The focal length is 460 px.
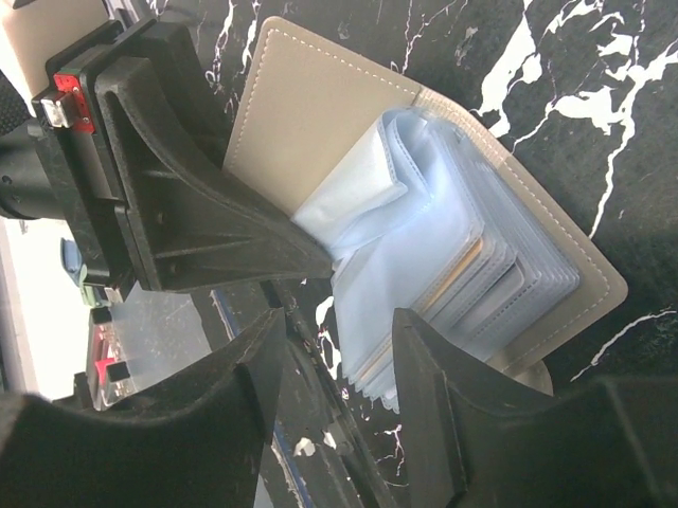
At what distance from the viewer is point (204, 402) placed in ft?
0.235

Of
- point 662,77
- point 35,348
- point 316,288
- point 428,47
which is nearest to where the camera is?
point 662,77

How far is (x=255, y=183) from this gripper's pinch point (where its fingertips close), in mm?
73

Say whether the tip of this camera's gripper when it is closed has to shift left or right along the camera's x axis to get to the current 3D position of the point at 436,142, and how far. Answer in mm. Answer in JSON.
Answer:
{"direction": "right", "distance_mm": 39}

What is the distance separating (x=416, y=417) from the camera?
10.0 centimetres

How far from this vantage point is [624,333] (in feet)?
0.442

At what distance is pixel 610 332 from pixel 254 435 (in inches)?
4.33

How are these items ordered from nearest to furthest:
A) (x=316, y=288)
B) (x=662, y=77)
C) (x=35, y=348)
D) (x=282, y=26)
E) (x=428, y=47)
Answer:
(x=662, y=77), (x=282, y=26), (x=428, y=47), (x=316, y=288), (x=35, y=348)

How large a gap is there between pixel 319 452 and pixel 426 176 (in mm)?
210

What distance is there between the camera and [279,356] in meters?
0.131

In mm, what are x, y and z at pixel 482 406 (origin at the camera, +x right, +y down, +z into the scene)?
(21, 22, 65)

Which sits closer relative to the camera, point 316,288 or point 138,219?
point 138,219

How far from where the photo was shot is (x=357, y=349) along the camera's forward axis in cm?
18.3

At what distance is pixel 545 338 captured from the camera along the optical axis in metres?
0.144

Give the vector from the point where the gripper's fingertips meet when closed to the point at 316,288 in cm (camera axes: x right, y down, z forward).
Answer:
(-0.7, 0.1, 11.5)

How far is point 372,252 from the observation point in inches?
7.36

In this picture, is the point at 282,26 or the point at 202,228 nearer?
the point at 282,26

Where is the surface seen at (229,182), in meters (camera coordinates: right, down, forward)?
(-0.045, -0.029, 0.188)

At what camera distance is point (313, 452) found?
301 mm

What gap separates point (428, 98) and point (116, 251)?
13.9cm

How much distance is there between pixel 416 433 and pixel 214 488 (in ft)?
0.163

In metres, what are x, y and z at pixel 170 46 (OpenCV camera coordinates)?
(-0.064, -0.079, 0.176)

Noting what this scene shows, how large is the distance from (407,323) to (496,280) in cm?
3.3

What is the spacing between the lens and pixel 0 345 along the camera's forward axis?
2004mm

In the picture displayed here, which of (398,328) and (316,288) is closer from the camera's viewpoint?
(398,328)

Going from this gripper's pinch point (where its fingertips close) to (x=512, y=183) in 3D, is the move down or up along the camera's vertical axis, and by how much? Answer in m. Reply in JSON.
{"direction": "up", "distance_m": 0.043}

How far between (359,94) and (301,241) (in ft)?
0.221
